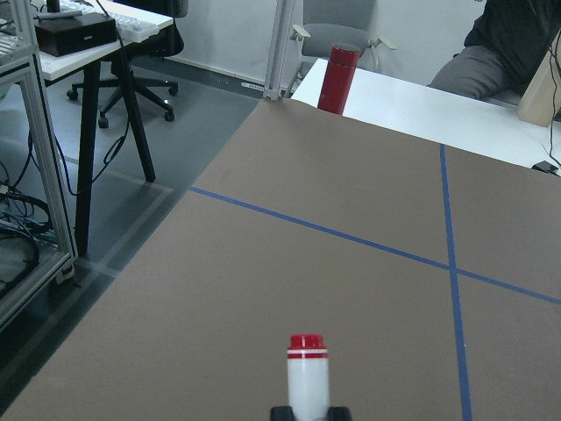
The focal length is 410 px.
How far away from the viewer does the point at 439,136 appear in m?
1.148

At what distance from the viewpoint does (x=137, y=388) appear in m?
0.374

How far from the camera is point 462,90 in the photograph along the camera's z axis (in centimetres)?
148.9

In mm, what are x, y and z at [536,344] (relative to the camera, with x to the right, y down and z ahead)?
(310, 160, 490)

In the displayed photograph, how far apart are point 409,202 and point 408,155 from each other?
0.160m

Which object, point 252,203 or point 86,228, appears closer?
point 252,203

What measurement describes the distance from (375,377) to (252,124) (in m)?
0.529

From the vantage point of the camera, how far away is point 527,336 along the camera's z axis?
49.7cm

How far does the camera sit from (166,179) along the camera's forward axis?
6.588ft

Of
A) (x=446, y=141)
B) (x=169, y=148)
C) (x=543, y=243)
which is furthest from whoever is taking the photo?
(x=169, y=148)

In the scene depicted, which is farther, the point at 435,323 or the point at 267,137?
the point at 267,137

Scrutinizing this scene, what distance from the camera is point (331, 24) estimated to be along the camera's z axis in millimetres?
2357

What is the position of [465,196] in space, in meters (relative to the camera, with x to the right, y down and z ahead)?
(0.327, -0.029, 0.721)

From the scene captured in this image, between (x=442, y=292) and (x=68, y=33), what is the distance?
1193 millimetres

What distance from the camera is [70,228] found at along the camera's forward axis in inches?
54.37

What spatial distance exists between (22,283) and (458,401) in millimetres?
1327

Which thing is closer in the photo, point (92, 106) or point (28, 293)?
point (28, 293)

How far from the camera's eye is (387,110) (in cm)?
122.0

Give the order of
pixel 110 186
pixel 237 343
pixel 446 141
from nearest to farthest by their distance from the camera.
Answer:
pixel 237 343, pixel 446 141, pixel 110 186

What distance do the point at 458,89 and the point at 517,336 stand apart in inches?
48.01

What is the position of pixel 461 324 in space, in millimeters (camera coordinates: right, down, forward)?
(221, 136, 496)

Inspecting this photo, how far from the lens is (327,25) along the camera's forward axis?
2352mm

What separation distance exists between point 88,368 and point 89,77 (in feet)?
3.969
